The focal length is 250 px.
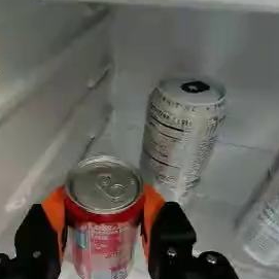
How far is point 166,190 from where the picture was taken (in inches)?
9.44

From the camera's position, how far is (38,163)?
0.741 ft

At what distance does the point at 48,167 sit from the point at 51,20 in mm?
136

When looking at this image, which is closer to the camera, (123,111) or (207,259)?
(207,259)

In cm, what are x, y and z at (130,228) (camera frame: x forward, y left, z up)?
(14.4, 0.6, -5.3)

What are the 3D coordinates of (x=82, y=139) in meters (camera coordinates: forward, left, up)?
(0.333, 0.079, 0.000)

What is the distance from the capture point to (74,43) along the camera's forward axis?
0.837 feet

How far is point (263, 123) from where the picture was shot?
16.13 inches

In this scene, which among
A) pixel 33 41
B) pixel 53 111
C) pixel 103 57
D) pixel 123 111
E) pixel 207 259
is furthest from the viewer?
pixel 123 111

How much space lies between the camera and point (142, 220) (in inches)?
5.96

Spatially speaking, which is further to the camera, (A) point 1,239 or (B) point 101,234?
(A) point 1,239

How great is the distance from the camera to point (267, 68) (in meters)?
0.364

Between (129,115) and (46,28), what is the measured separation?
0.257 m

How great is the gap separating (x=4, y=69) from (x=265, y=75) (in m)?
0.339

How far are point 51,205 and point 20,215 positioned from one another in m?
0.091

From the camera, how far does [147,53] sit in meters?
0.379

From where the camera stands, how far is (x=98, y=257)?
147mm
